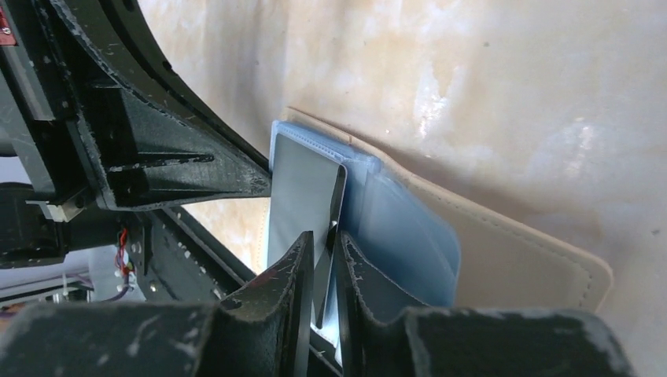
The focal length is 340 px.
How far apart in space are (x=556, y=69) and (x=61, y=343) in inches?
4.74

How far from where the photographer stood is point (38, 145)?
142mm

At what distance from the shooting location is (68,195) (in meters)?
0.154

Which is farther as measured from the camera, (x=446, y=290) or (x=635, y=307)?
(x=446, y=290)

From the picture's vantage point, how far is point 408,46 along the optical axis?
130mm

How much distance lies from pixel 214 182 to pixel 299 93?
0.065 metres

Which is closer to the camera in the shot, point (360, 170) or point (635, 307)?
point (635, 307)

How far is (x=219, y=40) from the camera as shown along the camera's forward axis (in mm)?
235

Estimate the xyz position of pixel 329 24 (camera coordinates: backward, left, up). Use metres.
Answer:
(-0.158, 0.002, 0.078)

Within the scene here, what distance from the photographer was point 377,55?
14.0 cm

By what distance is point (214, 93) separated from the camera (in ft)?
0.812

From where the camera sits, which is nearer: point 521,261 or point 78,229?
point 521,261

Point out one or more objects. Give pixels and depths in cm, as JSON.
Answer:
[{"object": "thin grey card", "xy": [303, 188], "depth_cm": 16.2}]

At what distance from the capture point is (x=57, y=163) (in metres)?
0.150

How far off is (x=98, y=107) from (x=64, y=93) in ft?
0.044

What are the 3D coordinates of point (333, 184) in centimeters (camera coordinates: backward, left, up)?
(-14.7, 0.0, 0.3)

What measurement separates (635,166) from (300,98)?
139mm

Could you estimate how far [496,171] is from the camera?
4.36 inches
